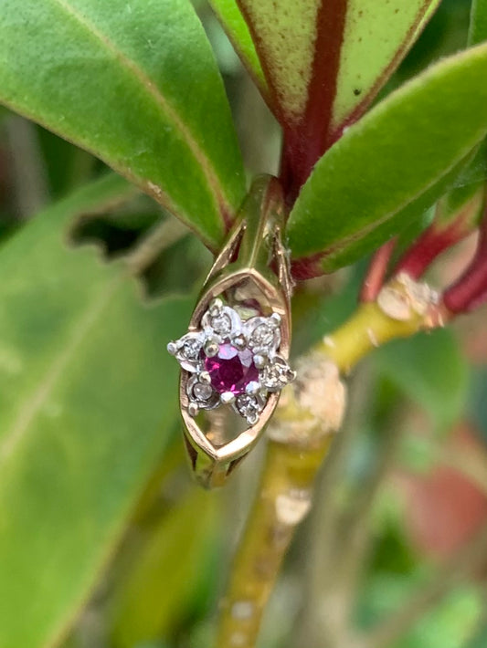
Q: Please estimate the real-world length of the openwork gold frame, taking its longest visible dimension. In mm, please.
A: ~19 millimeters
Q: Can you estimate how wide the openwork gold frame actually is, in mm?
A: ~6 millimeters
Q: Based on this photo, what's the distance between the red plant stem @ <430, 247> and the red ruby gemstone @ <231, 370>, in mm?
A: ~21 millimeters
